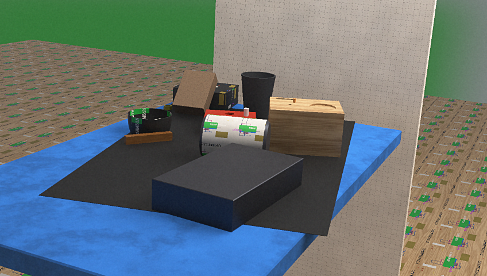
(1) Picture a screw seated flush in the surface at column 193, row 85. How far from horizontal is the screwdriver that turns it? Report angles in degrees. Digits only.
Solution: 48
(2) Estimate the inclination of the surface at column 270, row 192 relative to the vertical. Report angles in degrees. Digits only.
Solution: 0
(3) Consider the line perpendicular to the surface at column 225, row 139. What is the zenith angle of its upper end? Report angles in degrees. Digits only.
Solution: 77
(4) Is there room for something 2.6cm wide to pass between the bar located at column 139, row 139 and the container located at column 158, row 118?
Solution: No.
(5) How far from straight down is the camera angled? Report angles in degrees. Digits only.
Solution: 73
